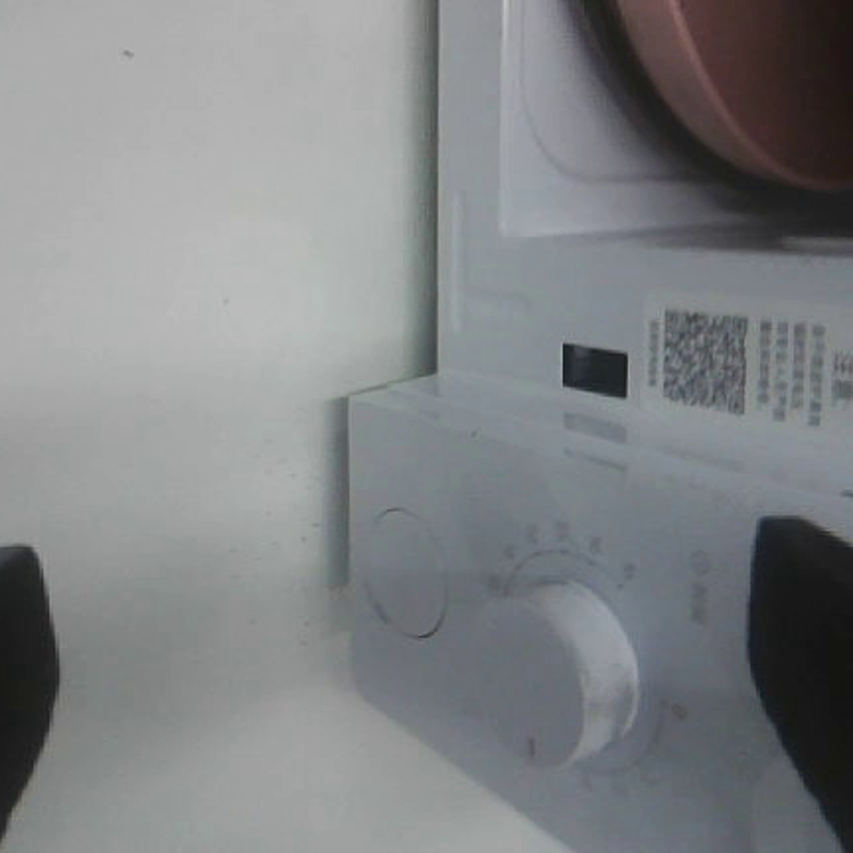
Question: Would choosing the round button at pixel (401,567) be an error if the request was for whichever of the round button at pixel (401,567) and the dial is further right in the image? Answer in JSON.
Answer: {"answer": "yes"}

Question: Panning a tight window horizontally from the round button at pixel (401,567) toward the dial: is that a pan to the left or right? Answer in JSON.
Answer: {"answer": "right"}

